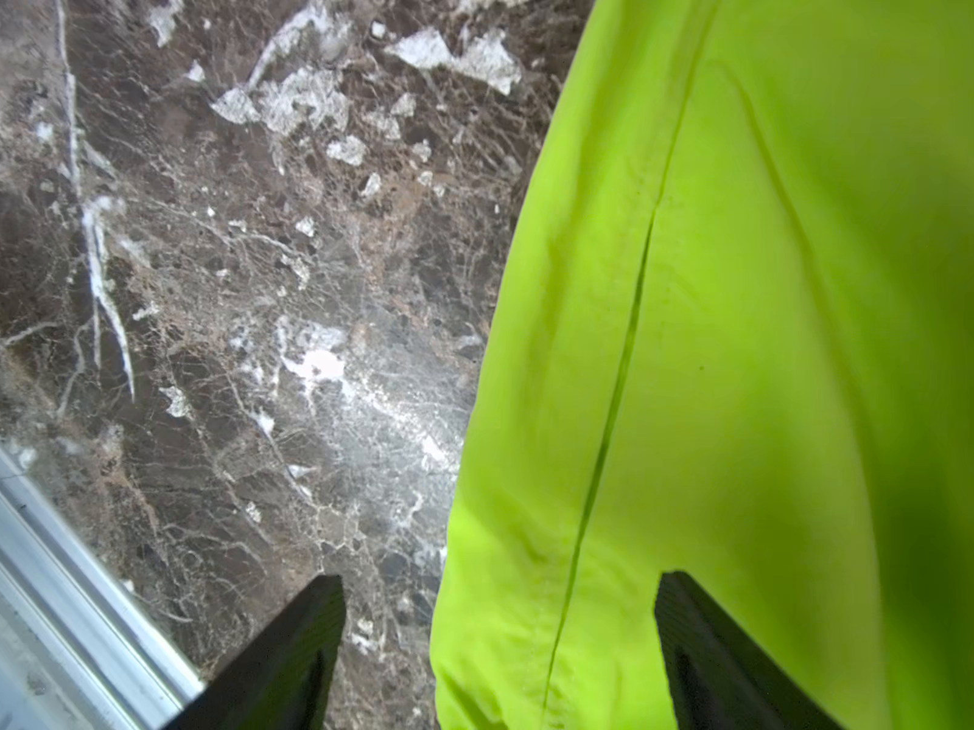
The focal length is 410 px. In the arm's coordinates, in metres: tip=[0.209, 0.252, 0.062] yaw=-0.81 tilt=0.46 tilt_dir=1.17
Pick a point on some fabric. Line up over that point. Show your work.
Fabric: pixel (782, 399)
Spot straight below the gripper: (523, 523)
Gap right in the picture: about 0.076 m
Gap up in the picture: about 0.041 m
Picture right, in the arm's axes = (cos(yaw), sin(yaw)) = (cos(-0.81), sin(-0.81)) = (0.689, -0.724)
Picture up, in the arm's axes = (-sin(yaw), cos(yaw)) = (0.724, 0.689)
Move = gap right * picture right + gap up * picture up = 0.076 * (0.689, -0.724) + 0.041 * (0.724, 0.689) = (0.082, -0.027) m
Goal = tip + move = (0.209, 0.252) + (0.082, -0.027) = (0.291, 0.225) m
Distance to move = sqrt(0.082^2 + (-0.027)^2) = 0.086 m
Already lined up (within 0.02 m)? 0.086 >= 0.02, so no
